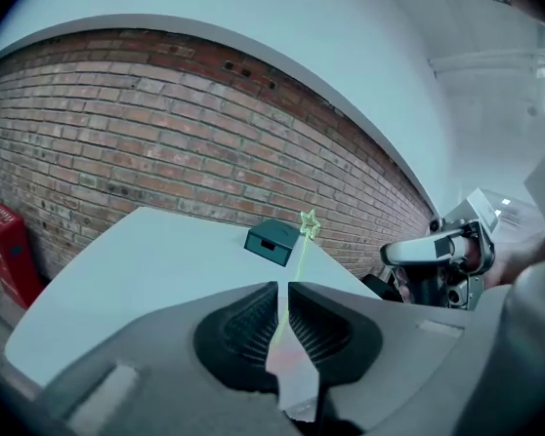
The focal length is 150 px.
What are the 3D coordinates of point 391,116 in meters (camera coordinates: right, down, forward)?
(0.658, -0.565, 0.574)

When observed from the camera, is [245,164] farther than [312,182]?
No

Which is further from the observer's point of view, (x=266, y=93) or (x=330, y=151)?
(x=330, y=151)

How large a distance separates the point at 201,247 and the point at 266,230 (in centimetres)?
21.5

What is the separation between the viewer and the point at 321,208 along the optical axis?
778mm

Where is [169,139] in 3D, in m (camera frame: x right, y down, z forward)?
(-0.379, -0.281, 0.439)

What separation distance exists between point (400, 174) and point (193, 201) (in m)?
1.492

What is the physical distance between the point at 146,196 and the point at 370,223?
4.441ft

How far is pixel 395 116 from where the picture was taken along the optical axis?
583 millimetres

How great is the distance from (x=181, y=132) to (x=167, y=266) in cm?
46.1

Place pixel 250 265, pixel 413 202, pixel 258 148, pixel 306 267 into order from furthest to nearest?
1. pixel 413 202
2. pixel 258 148
3. pixel 306 267
4. pixel 250 265

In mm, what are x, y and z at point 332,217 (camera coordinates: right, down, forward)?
(354, -5, 830)

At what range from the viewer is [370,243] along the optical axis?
1.094 meters

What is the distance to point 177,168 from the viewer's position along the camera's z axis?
0.484m

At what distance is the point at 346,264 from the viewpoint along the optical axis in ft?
3.461

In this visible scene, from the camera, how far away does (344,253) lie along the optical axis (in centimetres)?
99.3

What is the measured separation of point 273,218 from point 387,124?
802 mm

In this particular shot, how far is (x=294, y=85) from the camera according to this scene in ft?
1.657

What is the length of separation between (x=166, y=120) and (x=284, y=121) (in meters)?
0.466

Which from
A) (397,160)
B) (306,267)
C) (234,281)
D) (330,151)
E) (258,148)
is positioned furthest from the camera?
(397,160)

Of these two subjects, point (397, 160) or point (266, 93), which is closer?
point (266, 93)

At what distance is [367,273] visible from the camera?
1266mm

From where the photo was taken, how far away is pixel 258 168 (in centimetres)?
59.1
